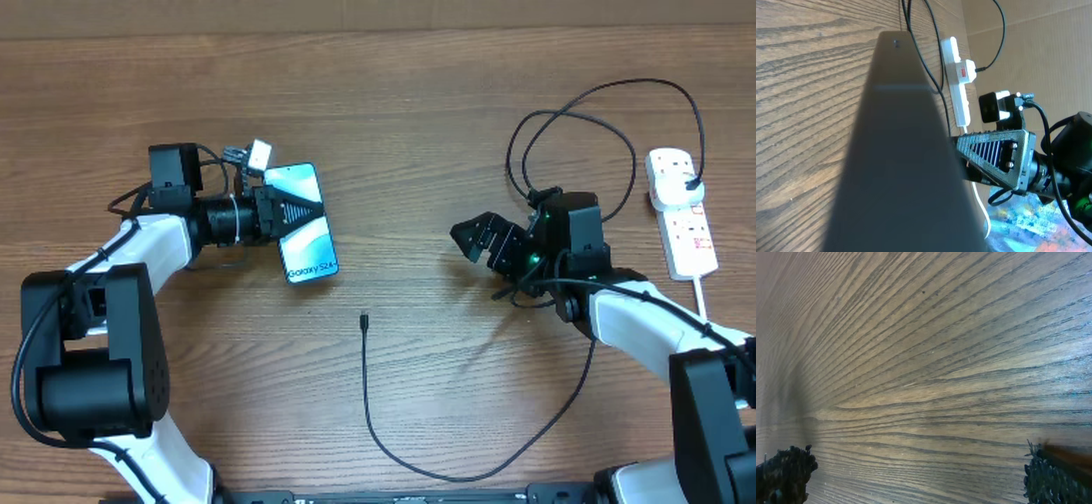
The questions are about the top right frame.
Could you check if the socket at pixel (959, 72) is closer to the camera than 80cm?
yes
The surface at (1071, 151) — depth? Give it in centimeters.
32.9cm
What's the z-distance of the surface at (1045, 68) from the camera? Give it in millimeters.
876mm
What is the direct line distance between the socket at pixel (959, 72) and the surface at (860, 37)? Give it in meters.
0.330m
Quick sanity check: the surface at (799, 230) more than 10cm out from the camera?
yes
